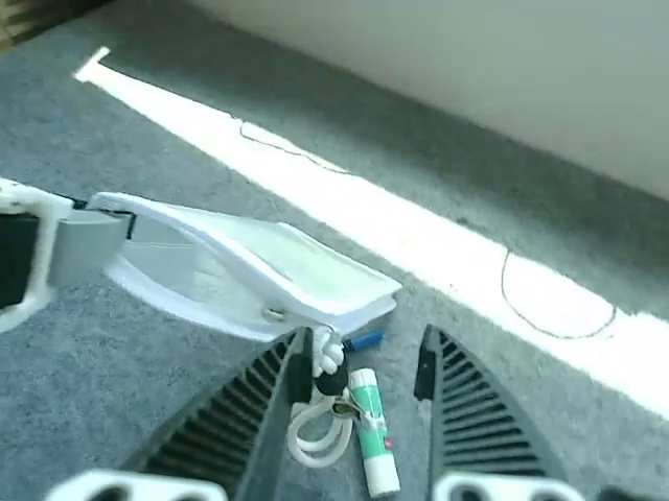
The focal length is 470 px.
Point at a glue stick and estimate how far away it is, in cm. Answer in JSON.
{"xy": [374, 440], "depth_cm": 30.6}
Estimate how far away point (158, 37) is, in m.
0.611
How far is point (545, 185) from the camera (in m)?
0.470
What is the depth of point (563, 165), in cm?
48.7
